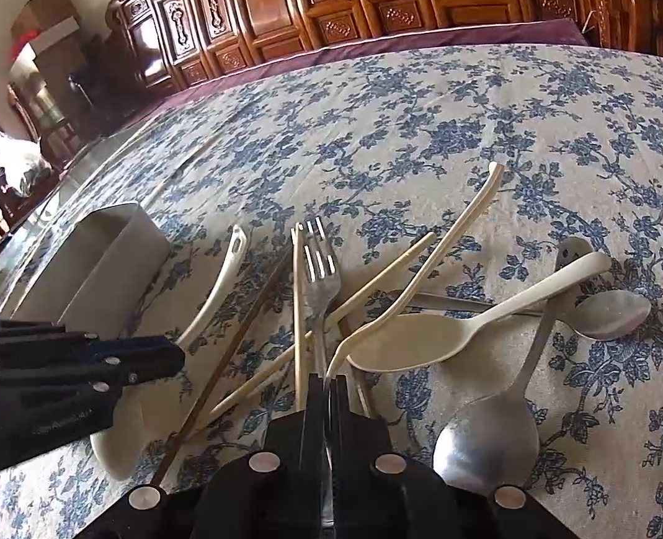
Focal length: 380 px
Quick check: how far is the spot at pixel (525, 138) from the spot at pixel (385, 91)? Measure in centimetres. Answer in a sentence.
The spot at pixel (525, 138) and the spot at pixel (385, 91) sit about 19.8 cm from each other.
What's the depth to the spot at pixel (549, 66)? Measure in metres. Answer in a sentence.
In this image, the depth of the spot at pixel (549, 66) is roughly 0.359 m.
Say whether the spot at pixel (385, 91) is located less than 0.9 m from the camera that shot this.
yes
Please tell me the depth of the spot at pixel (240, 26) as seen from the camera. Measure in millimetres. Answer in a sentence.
Relative to the camera, the spot at pixel (240, 26) sits at a depth of 1222 mm.
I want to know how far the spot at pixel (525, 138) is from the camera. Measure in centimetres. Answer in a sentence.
From the lens, the spot at pixel (525, 138) is about 27.8 cm away.
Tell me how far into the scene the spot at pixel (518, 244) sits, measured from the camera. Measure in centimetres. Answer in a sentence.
Measured from the camera, the spot at pixel (518, 244) is 20.9 cm away.
